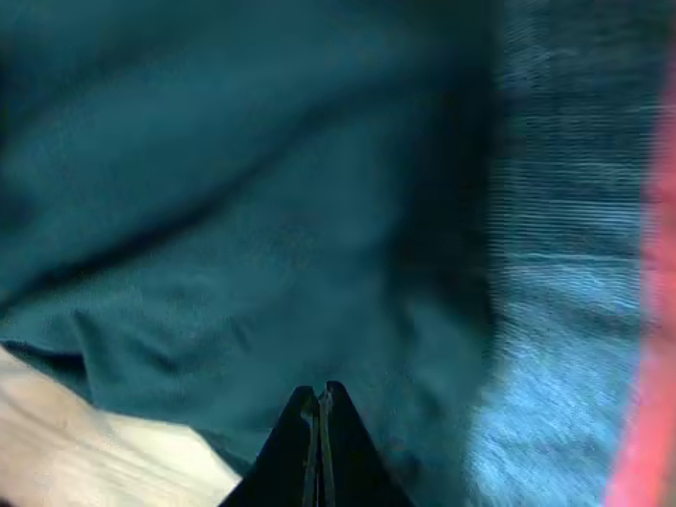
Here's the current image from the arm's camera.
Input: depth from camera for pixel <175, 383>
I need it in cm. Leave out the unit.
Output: 20.3
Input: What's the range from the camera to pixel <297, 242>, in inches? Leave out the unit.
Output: 6.0
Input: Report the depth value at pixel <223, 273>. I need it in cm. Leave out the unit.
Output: 16.6
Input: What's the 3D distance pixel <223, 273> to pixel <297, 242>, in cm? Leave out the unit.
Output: 3.3
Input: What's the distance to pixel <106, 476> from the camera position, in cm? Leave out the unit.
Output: 29.6
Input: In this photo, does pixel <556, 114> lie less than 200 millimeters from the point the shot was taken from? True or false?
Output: true
